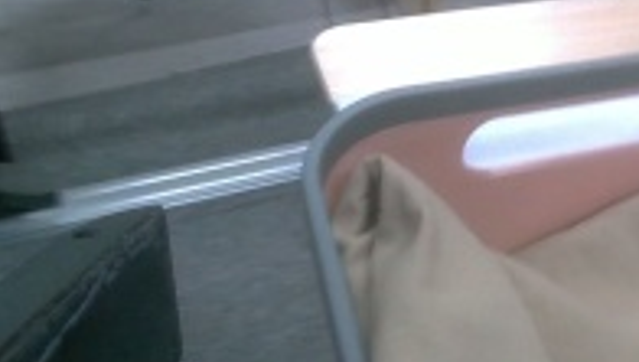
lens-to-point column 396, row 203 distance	0.173 metres
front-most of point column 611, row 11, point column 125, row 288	point column 125, row 288
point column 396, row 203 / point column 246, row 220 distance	1.041 metres
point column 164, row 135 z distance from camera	1.359 metres
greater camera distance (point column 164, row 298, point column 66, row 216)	point column 66, row 216
